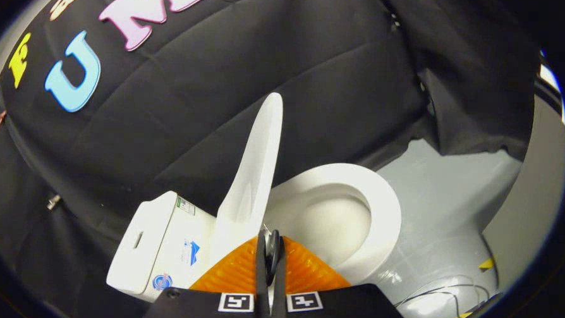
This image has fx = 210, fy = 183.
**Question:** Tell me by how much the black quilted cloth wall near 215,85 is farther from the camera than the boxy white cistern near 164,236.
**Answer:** Approximately 8.8 inches.

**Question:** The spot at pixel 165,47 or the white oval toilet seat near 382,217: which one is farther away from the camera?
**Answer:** The spot at pixel 165,47.

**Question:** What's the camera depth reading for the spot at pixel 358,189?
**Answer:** Approximately 17.3 inches.

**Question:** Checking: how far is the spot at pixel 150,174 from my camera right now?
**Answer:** Approximately 28.7 inches.

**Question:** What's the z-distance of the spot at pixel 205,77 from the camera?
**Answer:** Approximately 23.3 inches.

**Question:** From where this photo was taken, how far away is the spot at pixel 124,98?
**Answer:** Approximately 21.7 inches.

